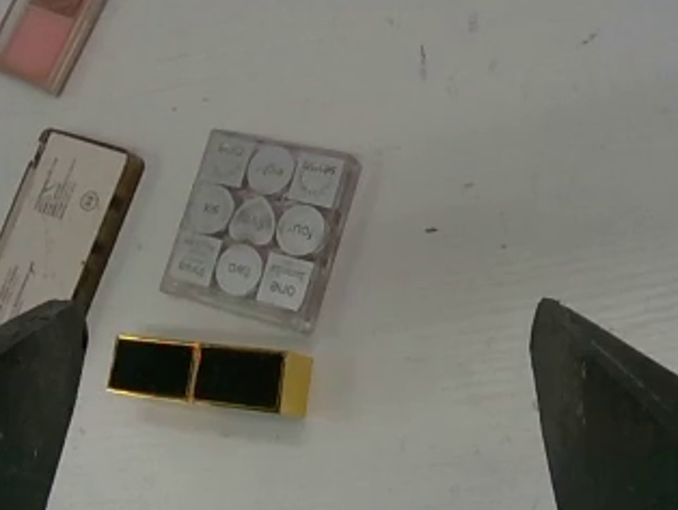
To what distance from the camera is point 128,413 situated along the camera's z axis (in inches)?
13.53

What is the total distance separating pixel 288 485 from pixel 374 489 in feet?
0.11

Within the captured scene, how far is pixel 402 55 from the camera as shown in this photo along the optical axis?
0.34m

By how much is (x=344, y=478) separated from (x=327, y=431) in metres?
0.02

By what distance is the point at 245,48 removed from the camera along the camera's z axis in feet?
1.19

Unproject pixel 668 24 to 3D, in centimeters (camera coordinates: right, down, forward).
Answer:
(11.9, -8.3, 30.1)

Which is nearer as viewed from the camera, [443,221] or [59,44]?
[443,221]

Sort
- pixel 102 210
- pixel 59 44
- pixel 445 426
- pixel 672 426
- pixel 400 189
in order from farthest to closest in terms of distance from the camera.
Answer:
pixel 59 44 > pixel 102 210 > pixel 400 189 > pixel 445 426 > pixel 672 426

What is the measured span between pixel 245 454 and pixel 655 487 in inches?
9.62

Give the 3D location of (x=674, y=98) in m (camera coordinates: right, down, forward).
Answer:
(0.118, -0.055, 0.295)

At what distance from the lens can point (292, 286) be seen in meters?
0.32

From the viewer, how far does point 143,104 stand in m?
0.38

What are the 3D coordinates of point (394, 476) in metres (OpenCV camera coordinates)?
(0.019, 0.078, 0.300)

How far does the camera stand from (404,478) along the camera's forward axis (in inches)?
11.76

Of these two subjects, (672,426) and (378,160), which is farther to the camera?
(378,160)

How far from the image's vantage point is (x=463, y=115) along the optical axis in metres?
0.32

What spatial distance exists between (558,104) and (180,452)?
196 mm

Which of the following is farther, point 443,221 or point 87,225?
point 87,225

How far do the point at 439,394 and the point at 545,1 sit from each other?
15.4 cm

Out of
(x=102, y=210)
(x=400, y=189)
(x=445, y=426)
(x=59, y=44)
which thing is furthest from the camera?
(x=59, y=44)

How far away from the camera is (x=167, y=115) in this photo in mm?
370

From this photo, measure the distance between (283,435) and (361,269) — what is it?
69 millimetres

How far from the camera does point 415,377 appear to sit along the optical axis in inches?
12.03
